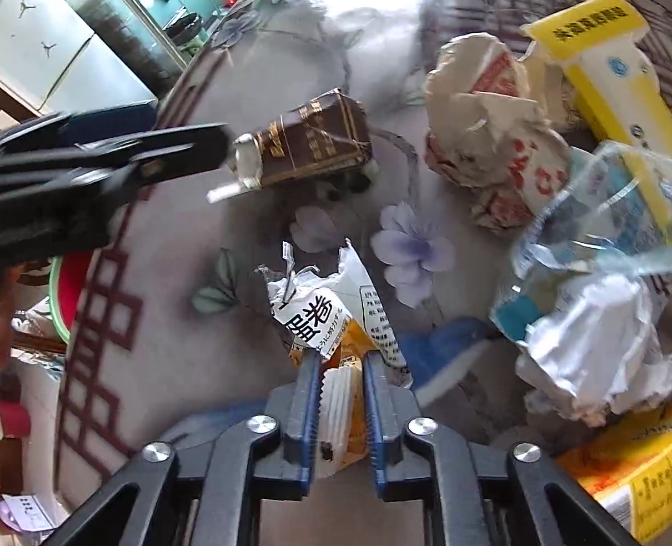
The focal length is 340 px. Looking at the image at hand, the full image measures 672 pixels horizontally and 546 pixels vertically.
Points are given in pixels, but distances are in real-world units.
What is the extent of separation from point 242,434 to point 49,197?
78 mm

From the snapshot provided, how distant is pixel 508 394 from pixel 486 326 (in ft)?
0.110

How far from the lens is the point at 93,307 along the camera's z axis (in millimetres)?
220

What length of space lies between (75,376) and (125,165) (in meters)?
0.220

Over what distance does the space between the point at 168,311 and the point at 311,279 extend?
0.116 meters

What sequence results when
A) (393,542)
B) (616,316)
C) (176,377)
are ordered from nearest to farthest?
1. (616,316)
2. (393,542)
3. (176,377)

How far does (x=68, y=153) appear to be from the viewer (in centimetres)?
7.8

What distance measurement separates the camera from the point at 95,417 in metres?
0.190

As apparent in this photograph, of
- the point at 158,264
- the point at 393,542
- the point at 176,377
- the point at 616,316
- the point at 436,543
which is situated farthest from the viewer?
the point at 158,264

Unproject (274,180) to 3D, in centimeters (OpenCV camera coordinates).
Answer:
(-3.1, -4.7, 16.7)

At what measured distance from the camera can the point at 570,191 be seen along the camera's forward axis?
9.6 centimetres

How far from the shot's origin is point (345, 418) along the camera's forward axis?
10.8 cm

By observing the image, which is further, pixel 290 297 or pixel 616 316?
pixel 290 297

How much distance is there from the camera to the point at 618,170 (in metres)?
0.087

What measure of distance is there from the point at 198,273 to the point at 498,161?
0.172 metres

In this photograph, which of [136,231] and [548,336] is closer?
[548,336]

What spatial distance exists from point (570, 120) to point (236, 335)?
21.9cm

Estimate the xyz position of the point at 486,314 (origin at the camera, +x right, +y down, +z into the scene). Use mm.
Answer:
(69, 19, 147)

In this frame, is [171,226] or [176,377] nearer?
[176,377]

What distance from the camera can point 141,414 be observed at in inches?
7.10

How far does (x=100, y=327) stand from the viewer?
0.693 ft

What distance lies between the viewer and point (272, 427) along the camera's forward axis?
7.9 cm

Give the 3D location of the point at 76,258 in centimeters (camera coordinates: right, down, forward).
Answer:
(-38.8, -2.1, 40.4)
